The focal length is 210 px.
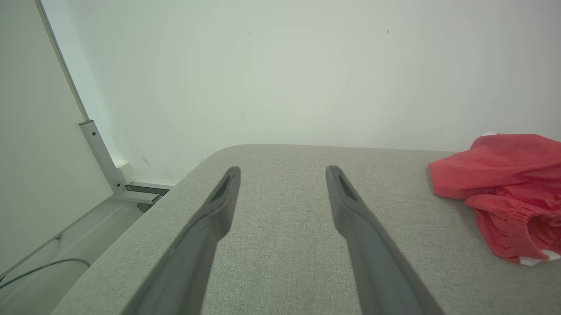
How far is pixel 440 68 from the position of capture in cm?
52.5

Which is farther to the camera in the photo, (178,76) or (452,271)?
(178,76)

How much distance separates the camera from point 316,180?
0.362 m

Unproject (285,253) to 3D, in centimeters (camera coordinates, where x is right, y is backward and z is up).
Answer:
(0.6, -24.7, -10.1)

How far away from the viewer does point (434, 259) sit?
222 millimetres

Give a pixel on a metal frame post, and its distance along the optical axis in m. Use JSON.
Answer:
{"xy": [98, 153], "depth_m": 0.752}

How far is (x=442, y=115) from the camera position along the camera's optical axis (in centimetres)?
57.1

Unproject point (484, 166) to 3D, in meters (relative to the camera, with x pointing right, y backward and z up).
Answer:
(0.266, -0.267, 0.001)

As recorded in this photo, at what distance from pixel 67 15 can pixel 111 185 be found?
0.600 metres

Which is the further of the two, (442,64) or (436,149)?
(436,149)

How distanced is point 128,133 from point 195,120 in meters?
0.325

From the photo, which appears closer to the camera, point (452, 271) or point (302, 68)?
point (452, 271)

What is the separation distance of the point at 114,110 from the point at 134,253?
76.6cm

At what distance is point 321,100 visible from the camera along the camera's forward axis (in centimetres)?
62.3

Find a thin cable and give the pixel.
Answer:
(43, 266)

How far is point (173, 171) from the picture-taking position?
869mm

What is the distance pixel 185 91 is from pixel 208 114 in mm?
106

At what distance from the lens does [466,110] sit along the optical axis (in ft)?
1.813

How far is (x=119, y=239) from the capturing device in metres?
0.299
